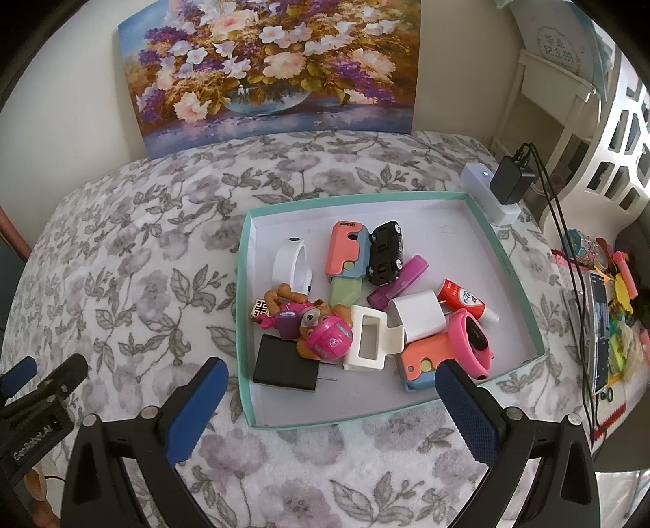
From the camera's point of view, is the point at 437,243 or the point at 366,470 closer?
the point at 366,470

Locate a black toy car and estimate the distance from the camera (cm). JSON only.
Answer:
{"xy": [385, 252], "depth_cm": 24.2}

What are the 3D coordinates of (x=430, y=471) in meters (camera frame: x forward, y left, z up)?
(0.163, -0.090, -0.165)

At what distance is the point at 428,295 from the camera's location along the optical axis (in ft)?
0.706

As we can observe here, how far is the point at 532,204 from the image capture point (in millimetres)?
368

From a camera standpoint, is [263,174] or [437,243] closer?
[437,243]

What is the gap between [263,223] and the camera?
288 millimetres

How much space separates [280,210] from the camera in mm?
278

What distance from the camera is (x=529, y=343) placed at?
0.203 m

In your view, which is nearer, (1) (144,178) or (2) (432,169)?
(2) (432,169)

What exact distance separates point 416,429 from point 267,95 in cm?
54.5

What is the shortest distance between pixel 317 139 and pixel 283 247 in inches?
11.66

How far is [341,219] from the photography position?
0.960ft

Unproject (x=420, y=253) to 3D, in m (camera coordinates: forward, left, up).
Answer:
(0.271, -0.104, 0.037)

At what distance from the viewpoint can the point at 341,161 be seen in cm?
36.0

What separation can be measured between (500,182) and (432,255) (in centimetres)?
16.7

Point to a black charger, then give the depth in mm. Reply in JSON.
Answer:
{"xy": [287, 368], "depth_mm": 186}

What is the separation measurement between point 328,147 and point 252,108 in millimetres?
177

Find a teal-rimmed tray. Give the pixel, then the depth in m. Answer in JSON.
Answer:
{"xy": [244, 309], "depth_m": 0.224}

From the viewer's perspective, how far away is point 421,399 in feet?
0.645

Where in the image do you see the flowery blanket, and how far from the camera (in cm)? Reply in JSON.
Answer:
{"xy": [134, 260], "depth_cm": 28.1}
